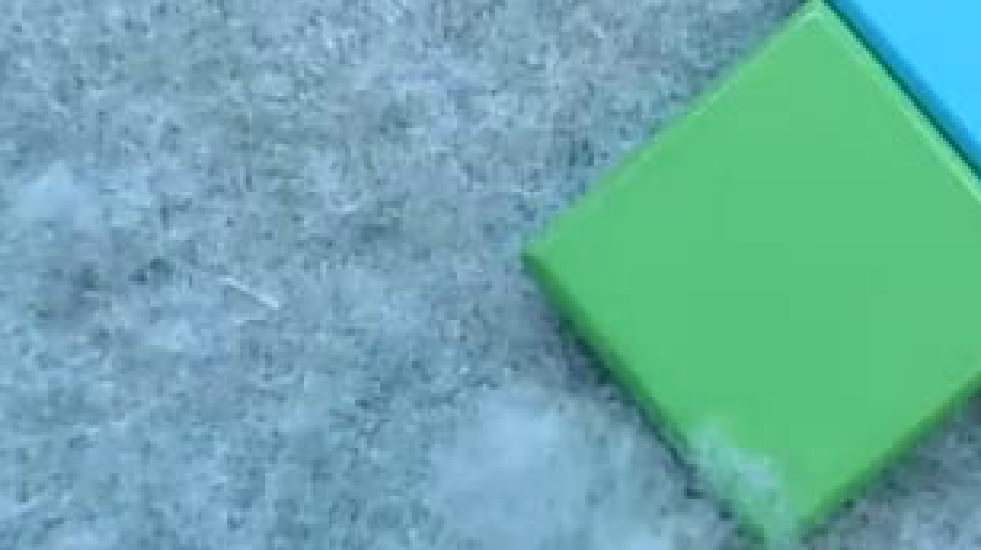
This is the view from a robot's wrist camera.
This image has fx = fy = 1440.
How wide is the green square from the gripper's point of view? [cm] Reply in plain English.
Around 3.4 cm, I'd say.
